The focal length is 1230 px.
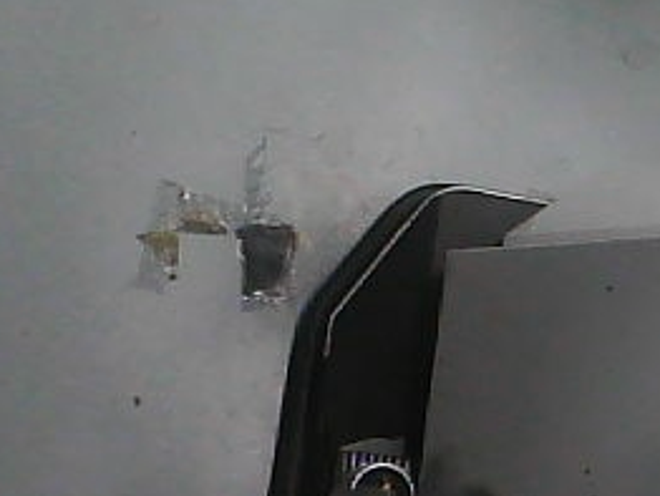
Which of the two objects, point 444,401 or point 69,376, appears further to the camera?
point 69,376

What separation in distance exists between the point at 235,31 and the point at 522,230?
13.57 inches

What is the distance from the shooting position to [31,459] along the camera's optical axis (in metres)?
1.06

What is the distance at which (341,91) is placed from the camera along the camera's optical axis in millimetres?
1169

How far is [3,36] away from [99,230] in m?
0.19

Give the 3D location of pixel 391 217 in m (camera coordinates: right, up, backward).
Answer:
(0.054, 0.027, -1.085)

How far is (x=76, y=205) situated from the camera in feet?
3.65

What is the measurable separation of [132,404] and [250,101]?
0.30m

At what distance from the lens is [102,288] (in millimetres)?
1101

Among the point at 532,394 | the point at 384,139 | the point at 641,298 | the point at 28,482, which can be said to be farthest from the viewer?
the point at 384,139

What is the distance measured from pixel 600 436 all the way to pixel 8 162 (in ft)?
2.06

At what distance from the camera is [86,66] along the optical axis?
3.734 ft

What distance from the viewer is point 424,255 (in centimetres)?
103.6

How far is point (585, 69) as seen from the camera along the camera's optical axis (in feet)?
3.97

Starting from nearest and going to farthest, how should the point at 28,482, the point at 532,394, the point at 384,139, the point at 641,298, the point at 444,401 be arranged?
the point at 641,298 < the point at 532,394 < the point at 444,401 < the point at 28,482 < the point at 384,139

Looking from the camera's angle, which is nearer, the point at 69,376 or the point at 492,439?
the point at 492,439

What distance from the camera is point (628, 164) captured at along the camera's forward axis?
47.05 inches

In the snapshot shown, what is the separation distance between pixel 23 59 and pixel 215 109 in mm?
171

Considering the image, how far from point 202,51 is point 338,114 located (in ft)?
0.45

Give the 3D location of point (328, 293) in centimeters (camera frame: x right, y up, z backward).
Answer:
(-0.1, -3.9, -107.0)

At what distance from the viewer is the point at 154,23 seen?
115.5 cm

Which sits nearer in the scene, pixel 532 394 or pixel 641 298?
pixel 641 298

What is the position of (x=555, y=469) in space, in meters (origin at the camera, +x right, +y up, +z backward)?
(0.137, -0.134, -0.737)
